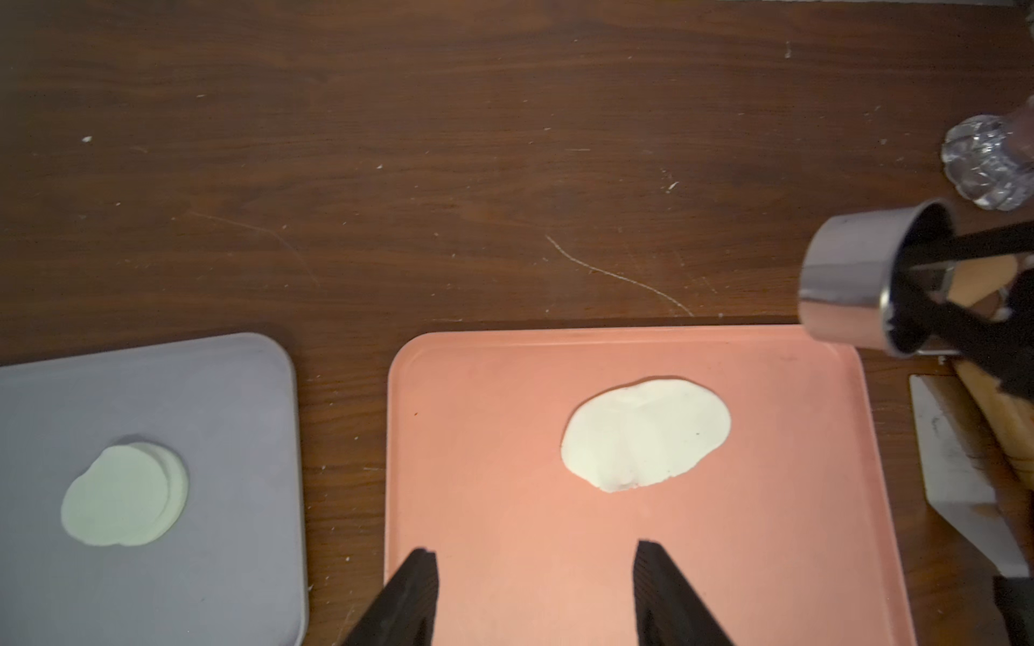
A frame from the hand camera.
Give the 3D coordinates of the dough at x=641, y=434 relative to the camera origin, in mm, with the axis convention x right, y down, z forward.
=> (98, 74, 284)
